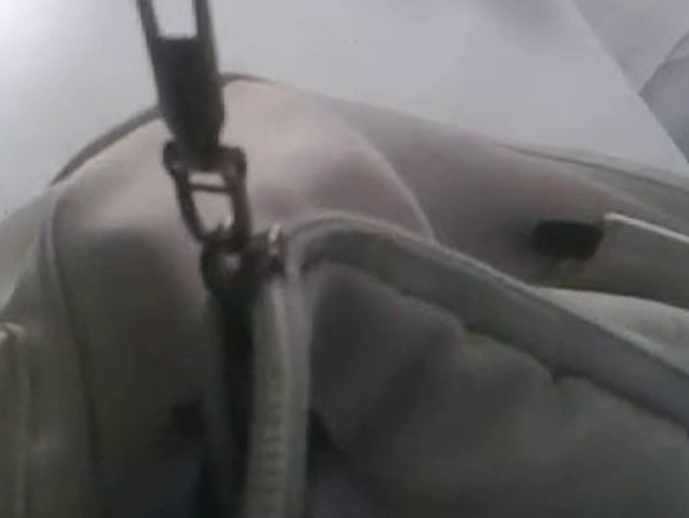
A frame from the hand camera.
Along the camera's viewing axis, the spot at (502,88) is 0.75 meters out.
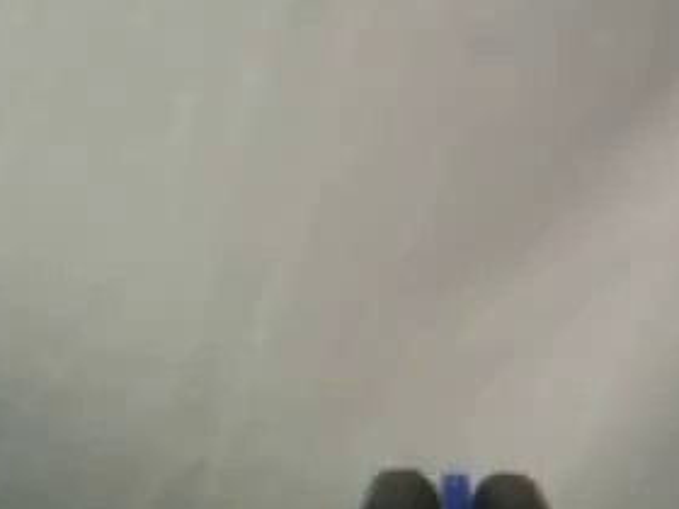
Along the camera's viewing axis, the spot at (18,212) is 0.79 meters out.
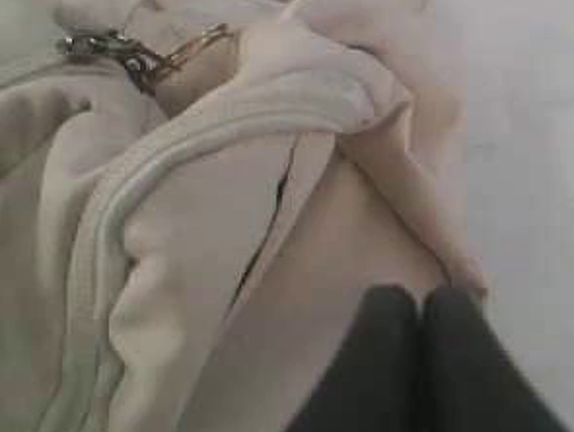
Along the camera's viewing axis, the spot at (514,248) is 0.33 meters out.
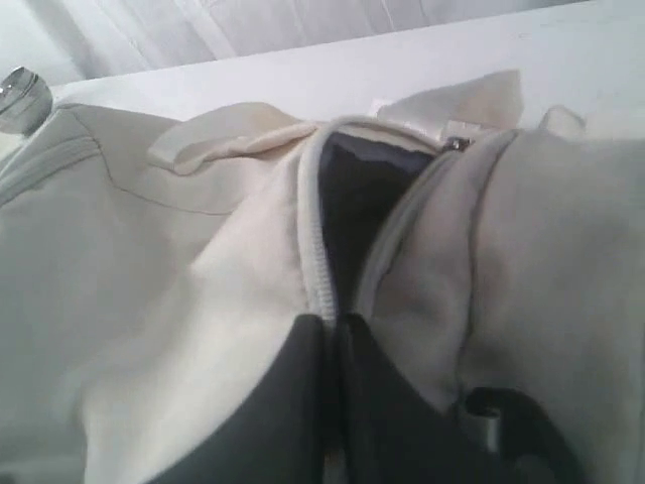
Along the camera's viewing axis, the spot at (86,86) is 1.08 meters out.
